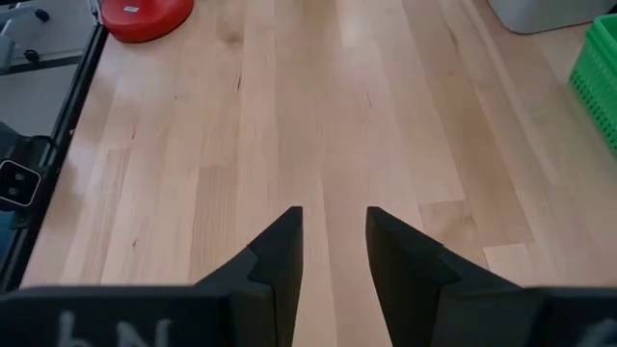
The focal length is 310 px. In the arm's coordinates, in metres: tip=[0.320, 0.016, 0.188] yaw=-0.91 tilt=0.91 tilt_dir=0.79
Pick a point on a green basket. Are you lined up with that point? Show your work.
Green basket: pixel (594, 72)
Where the gripper would land, going straight down: (354, 307)
Error right in the picture ≈ 0.265 m
Error up in the picture ≈ 0.217 m
Picture right, in the arm's axes = (cos(yaw), sin(yaw)) = (cos(-0.91), sin(-0.91)) = (0.614, -0.790)
Picture up, in the arm's axes = (-sin(yaw), cos(yaw)) = (0.790, 0.614)
Move = error right · picture right + error up · picture up = 0.265 · (0.614, -0.790) + 0.217 · (0.790, 0.614) = (0.334, -0.076) m
Target = tip + move = (0.320, 0.016) + (0.334, -0.076) = (0.654, -0.060) m
Length of the move = √(0.334² + (-0.076)²) = 0.343 m
Lined up (within 0.02 m)? 0.343 ≥ 0.02, so no
